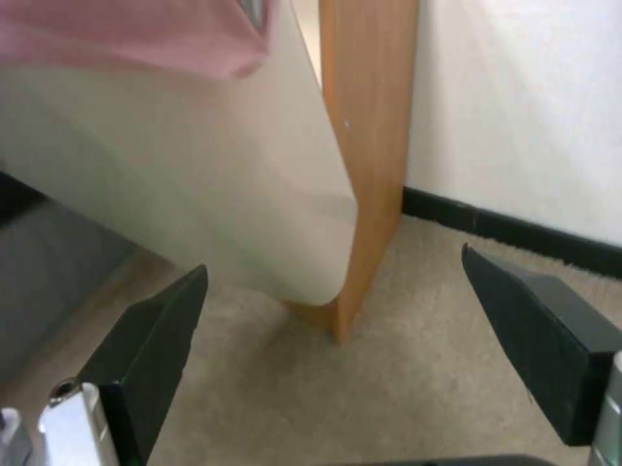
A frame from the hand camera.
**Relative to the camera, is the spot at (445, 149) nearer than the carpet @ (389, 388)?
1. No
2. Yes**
1

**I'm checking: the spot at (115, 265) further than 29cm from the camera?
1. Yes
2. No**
1

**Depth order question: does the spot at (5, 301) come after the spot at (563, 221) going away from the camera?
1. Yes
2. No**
2

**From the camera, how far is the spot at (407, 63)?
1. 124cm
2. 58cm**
2

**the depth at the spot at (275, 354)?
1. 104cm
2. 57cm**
2

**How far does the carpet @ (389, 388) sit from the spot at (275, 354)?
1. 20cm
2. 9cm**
1

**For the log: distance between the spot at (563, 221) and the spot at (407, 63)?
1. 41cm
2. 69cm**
1

